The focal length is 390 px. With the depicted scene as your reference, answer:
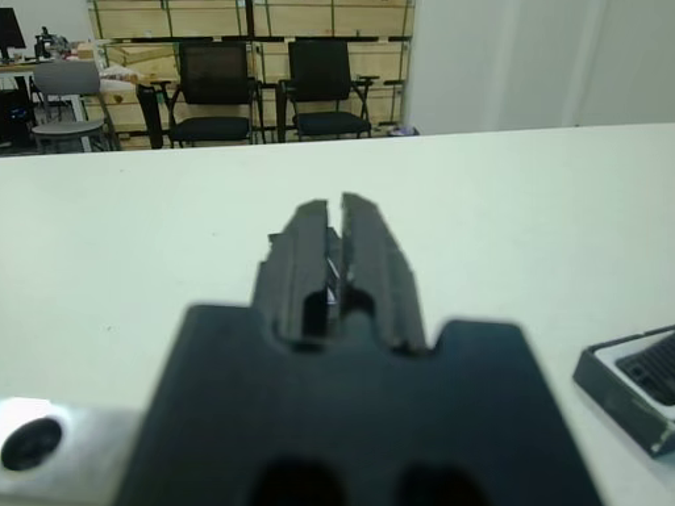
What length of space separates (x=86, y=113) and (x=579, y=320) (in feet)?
9.644

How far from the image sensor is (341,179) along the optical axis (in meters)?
0.473

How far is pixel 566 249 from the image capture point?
1.098 ft

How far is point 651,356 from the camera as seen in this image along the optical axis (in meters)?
0.189

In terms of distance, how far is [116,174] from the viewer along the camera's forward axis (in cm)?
49.0

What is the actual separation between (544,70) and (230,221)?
271.1cm

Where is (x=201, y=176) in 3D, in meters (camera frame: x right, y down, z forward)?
(-0.170, -0.096, 0.481)

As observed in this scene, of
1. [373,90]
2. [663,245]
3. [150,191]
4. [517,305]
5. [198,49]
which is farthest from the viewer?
[373,90]

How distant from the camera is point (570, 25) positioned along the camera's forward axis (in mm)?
2276

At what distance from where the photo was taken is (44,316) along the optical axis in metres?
0.256

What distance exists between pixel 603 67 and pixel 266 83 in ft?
6.818

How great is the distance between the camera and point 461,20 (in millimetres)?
2316

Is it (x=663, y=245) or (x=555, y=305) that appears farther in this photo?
(x=663, y=245)

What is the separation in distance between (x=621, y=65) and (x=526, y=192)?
2402 mm

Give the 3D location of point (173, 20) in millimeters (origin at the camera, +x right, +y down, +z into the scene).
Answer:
(-1083, -1535, 2486)

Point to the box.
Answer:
(648, 397)

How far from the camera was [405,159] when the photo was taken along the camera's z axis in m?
0.544
